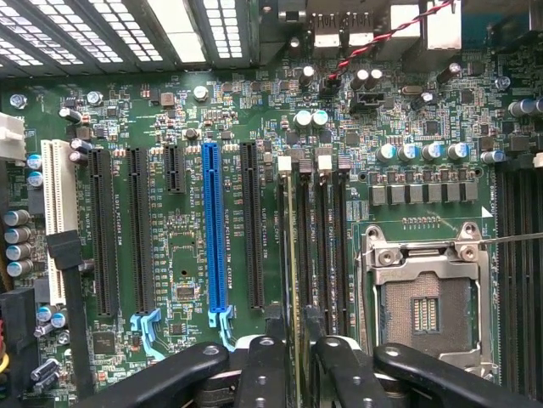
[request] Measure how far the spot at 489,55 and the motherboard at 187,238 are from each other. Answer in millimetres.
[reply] Close to 201 mm.
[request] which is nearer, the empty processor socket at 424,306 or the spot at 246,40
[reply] The spot at 246,40 sits closer.
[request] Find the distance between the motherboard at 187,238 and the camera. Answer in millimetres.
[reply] I'd say 187 mm.
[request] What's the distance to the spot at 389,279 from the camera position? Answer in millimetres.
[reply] Around 183 mm.
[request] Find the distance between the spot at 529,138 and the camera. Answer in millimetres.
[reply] Roughly 189 mm from the viewpoint.
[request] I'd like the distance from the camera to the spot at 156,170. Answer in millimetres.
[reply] Around 186 mm.
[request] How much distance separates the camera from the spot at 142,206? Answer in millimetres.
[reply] About 180 mm.
